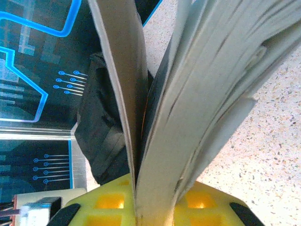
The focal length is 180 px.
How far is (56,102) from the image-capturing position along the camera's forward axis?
693 millimetres

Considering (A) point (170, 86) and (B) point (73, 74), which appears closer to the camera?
(A) point (170, 86)

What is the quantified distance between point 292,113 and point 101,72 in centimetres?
31.2

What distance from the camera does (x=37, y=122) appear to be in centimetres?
78.6

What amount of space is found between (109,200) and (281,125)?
0.685 feet

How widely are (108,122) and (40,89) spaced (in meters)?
0.409

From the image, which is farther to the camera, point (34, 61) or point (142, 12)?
point (34, 61)

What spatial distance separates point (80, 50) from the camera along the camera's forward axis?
0.512 metres

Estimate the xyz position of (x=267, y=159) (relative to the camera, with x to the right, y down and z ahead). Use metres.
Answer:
(0.134, 0.051, 0.210)

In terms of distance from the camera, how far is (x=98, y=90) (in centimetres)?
36.4

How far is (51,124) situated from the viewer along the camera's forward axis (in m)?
0.825

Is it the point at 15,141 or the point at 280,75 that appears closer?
the point at 280,75

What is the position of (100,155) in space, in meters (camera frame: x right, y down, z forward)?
(-0.106, 0.085, 0.388)

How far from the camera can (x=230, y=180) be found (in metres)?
0.241

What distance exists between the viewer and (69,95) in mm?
673

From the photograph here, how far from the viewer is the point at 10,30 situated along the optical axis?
1.385 feet

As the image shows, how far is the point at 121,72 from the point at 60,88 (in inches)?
25.78

